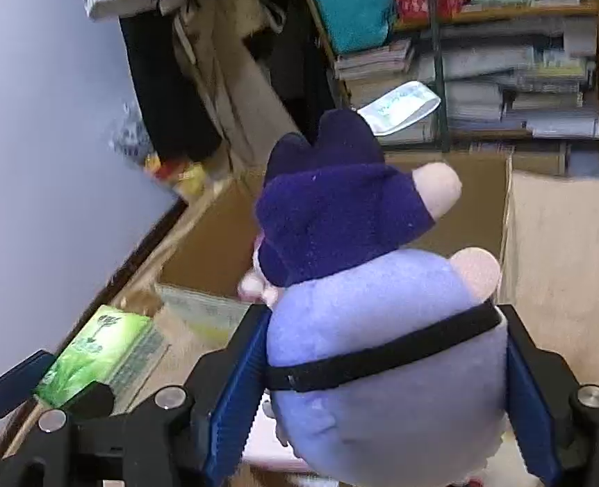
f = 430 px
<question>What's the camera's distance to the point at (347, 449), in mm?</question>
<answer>87 mm.</answer>
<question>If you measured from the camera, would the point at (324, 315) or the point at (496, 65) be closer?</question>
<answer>The point at (324, 315).</answer>
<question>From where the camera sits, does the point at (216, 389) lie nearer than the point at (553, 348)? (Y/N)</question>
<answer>Y.</answer>
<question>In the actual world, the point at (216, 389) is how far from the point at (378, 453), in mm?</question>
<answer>38 mm.</answer>
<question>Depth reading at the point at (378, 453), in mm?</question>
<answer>86 mm.</answer>
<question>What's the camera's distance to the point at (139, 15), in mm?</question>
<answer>901 mm.</answer>
